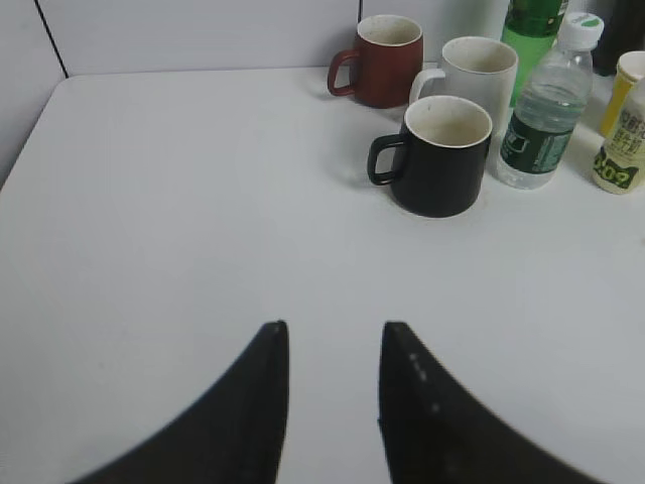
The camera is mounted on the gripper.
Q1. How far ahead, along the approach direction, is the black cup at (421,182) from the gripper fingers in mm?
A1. 345 mm.

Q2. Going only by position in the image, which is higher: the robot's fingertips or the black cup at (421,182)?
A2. The black cup at (421,182).

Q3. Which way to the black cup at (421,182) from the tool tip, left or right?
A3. Right.

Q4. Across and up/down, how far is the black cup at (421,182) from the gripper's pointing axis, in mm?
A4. 87 mm right; 52 mm down.

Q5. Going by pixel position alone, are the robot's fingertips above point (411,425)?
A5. Yes.

